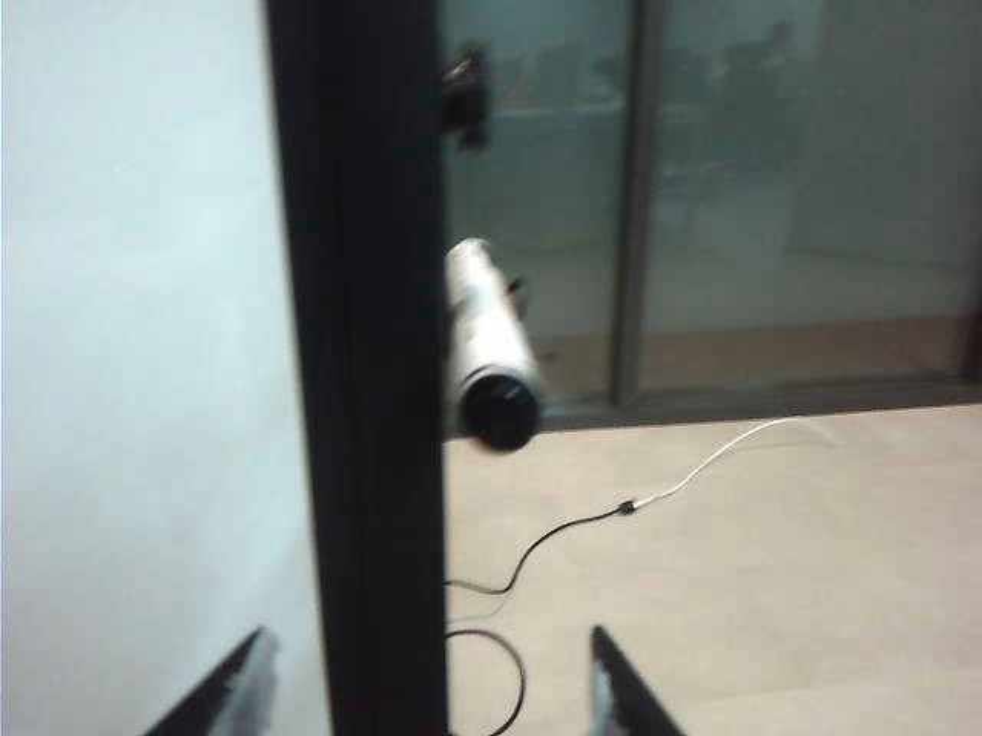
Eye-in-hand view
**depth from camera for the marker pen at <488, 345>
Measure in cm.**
13.8 centimetres

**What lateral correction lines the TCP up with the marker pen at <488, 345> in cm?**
right: 0.6 centimetres

